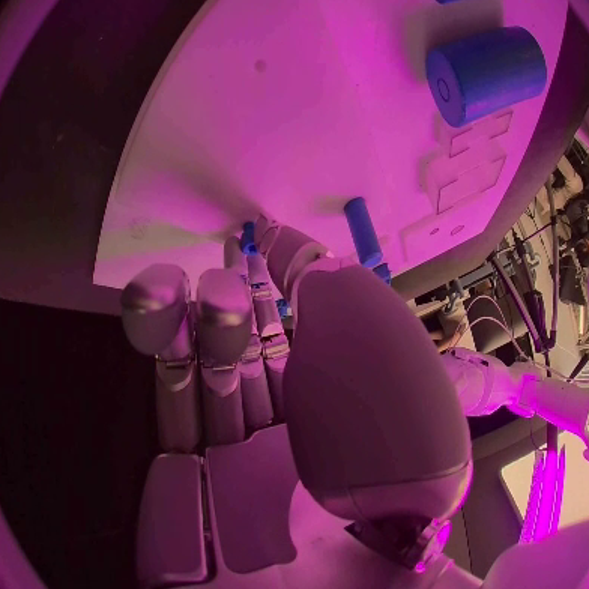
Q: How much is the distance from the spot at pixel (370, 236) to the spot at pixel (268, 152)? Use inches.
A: 2.9 in
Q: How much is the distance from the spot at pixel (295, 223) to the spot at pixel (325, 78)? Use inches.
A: 3.3 in
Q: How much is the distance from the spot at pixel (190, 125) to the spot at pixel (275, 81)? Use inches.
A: 1.6 in
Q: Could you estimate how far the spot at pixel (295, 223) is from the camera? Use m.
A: 0.146 m
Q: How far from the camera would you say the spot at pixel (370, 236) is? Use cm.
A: 12.0 cm
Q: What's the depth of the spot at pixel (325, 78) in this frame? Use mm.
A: 69 mm
